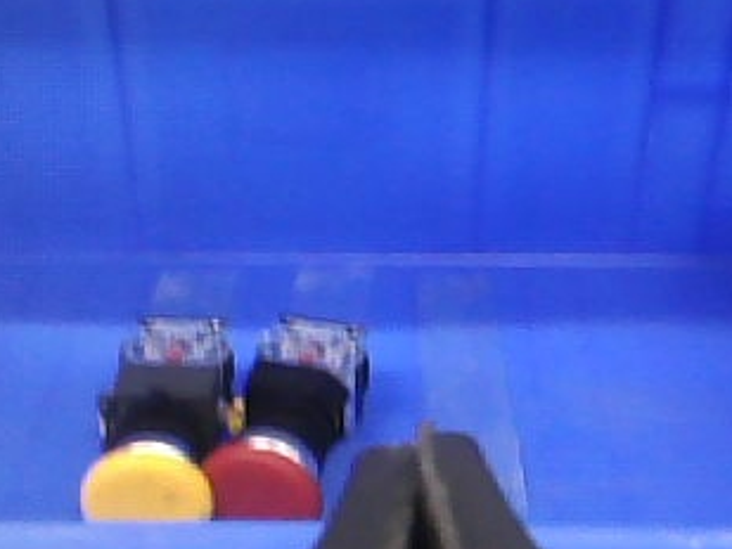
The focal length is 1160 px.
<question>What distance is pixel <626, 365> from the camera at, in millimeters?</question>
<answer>I'd estimate 432 mm.</answer>
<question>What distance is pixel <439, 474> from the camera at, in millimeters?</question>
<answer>I'd estimate 104 mm.</answer>
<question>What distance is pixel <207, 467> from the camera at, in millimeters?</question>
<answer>I'd estimate 366 mm.</answer>
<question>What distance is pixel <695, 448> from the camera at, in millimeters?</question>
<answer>I'd estimate 396 mm.</answer>
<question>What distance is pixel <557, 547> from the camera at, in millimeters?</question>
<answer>I'd estimate 149 mm.</answer>
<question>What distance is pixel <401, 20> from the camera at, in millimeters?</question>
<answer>I'd estimate 425 mm.</answer>
